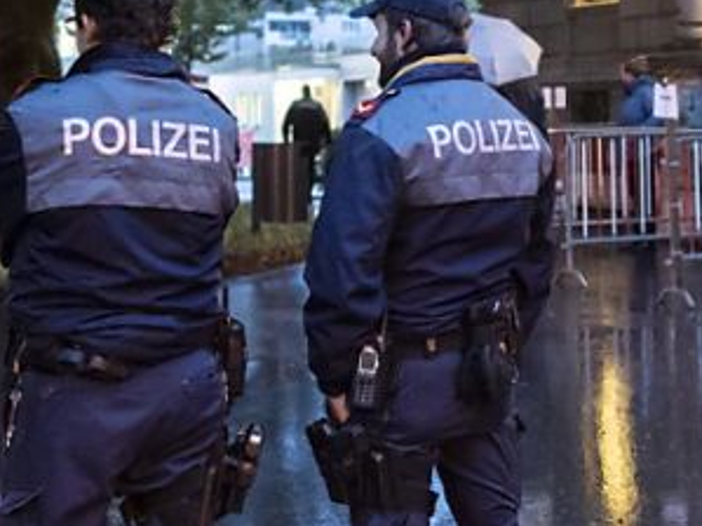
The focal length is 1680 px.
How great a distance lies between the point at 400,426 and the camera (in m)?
4.07

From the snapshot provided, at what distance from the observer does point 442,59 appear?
4235mm

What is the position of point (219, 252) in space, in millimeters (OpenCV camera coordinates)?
(-305, -27, 4086)

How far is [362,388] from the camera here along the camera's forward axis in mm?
4085

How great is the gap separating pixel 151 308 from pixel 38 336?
0.24 m

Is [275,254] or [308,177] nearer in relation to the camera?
[275,254]

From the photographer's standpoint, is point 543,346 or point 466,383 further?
point 543,346

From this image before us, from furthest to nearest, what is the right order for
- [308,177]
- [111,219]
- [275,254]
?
[308,177]
[275,254]
[111,219]

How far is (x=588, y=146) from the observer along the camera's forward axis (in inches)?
523

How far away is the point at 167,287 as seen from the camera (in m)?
3.85

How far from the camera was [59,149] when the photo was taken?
3.74 meters

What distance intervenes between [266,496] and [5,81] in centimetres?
1061

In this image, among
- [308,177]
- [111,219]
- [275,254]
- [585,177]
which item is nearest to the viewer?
[111,219]

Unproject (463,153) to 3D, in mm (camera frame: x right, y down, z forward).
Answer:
(272, -264, 4094)

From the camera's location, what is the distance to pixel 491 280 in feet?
13.8

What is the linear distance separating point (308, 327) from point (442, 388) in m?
0.35

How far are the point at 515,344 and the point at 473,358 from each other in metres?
0.20

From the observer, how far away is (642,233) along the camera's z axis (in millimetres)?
13115

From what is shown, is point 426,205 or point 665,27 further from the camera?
point 665,27

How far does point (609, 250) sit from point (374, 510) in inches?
440

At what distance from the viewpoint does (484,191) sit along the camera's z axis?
4145 millimetres

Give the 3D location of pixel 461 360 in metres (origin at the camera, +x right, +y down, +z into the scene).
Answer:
(0.27, 0.24, 4.12)

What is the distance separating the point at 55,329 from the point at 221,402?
1.39ft
